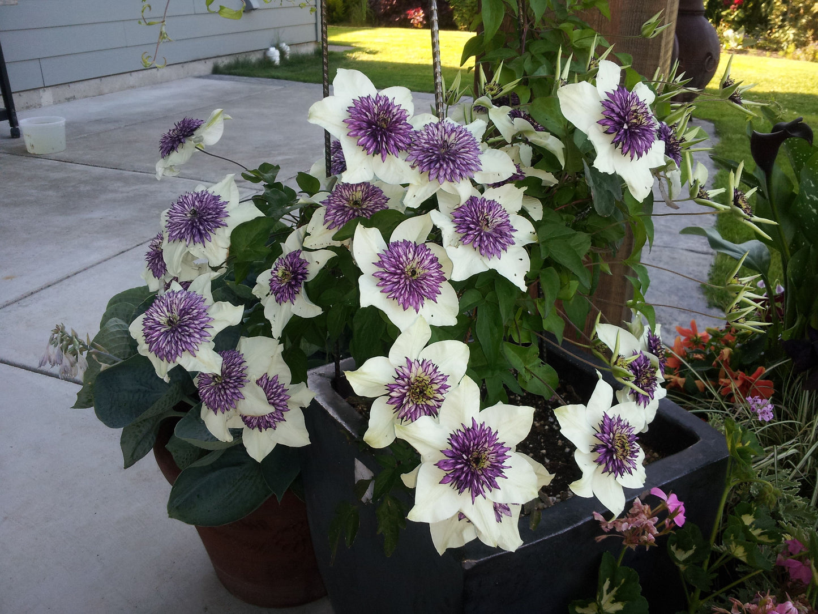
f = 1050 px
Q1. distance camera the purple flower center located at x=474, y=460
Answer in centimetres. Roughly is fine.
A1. 73 centimetres

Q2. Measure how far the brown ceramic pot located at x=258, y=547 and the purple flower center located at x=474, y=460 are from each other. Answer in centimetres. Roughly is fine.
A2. 46 centimetres

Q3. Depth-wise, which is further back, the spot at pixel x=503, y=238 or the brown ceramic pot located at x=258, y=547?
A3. The brown ceramic pot located at x=258, y=547

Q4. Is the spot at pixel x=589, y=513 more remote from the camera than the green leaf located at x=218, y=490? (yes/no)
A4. No

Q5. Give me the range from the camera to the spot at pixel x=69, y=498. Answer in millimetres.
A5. 1337 millimetres

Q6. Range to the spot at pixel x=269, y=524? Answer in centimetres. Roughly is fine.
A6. 109 centimetres

